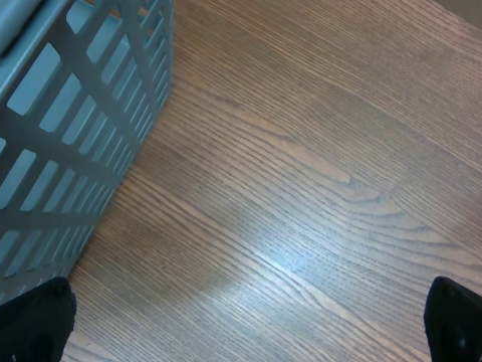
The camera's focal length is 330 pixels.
What is the grey slatted basket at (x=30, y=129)'s position relative to the fingertips, in the tool frame? Reply in plain English.
Answer: 2.8 inches to the left, 1.5 inches up and 1.6 inches forward to reach the grey slatted basket.
